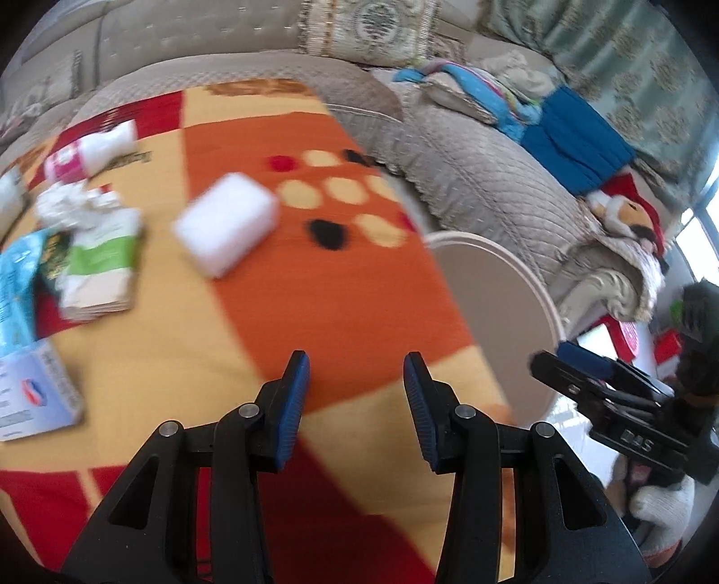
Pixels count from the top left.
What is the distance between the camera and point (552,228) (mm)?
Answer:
Somewhere near 561 mm.
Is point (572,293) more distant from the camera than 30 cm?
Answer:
Yes
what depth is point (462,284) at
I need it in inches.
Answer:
16.0 in from the camera.
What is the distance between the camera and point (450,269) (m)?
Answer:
0.378 m.
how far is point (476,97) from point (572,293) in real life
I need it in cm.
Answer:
~70.9 cm
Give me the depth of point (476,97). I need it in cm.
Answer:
About 71.2 cm from the camera.
